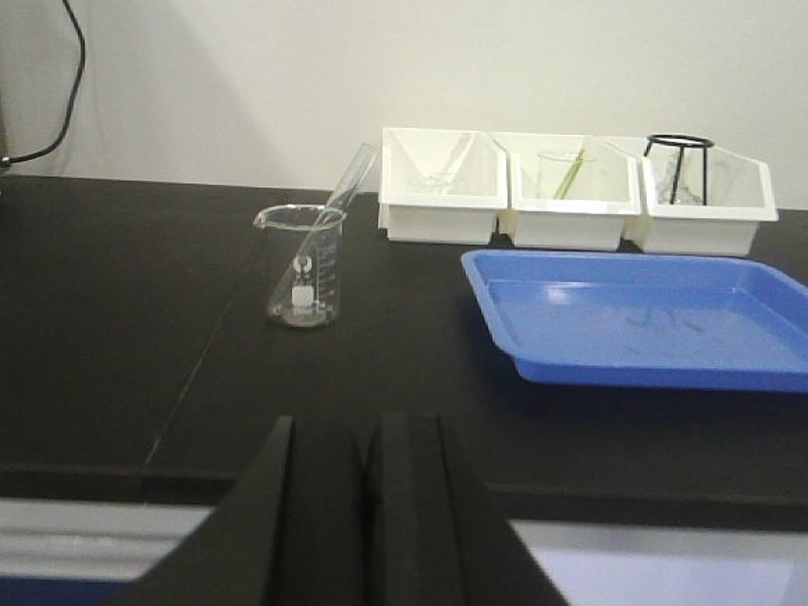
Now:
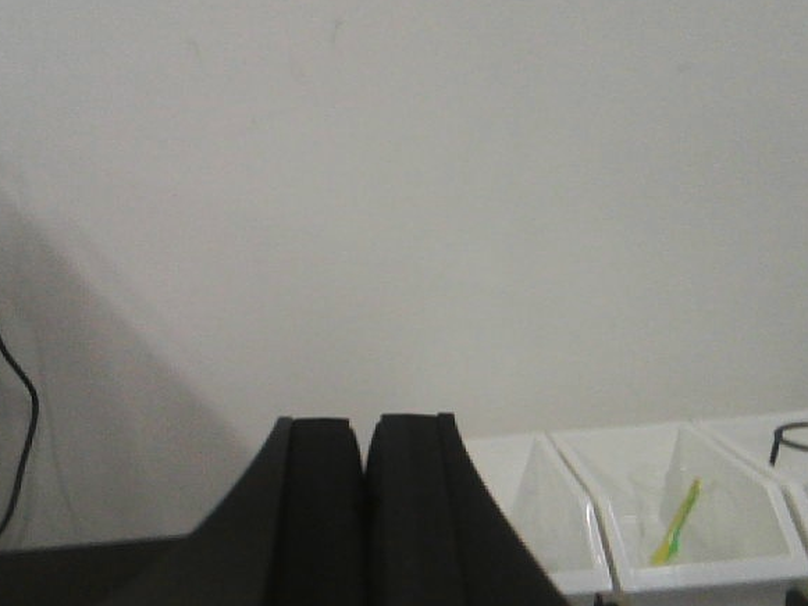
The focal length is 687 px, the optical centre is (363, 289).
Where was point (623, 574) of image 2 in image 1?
[516, 200]
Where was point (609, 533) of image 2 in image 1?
[513, 174]
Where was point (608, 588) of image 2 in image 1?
[503, 207]
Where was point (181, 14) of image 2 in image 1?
out of view
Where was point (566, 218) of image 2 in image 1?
out of view
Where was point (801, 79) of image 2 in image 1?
out of view
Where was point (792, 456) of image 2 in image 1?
[659, 152]
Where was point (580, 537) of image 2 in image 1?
[493, 178]
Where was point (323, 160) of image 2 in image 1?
out of view
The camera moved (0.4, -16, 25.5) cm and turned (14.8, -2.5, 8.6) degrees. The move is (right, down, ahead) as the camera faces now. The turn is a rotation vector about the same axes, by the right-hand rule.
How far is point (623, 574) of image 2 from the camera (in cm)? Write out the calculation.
Match in image 1: (516, 200)
Lens distortion: small
Corrected for the turn = (516, 200) rotated by (-14.8, 2.5, -8.6) degrees = (545, 353)
Disparity in y = 353 − 574 = -221 px
Pixels from centre = 353 − 289 = 64 px
Depth = (focal length × move down − pixels from centre × move ahead) / disparity = (687 × (-16) − 64 × 25.5) / (-221) = (-10992 − 1632) / (-221) = -12624 / (-221) = 57.1 cm
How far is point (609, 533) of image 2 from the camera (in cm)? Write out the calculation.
Match in image 1: (513, 174)
Lens distortion: small
Corrected for the turn = (513, 174) rotated by (-14.8, 2.5, -8.6) degrees = (537, 328)
Disparity in y = 328 − 533 = -205 px
Pixels from centre = 328 − 289 = 39 px
Depth = (focal length × move down − pixels from centre × move ahead) / disparity = (687 × (-16) − 39 × 25.5) / (-205) = (-10992 − 994.5) / (-205) = -11986.5 / (-205) = 58.5 cm
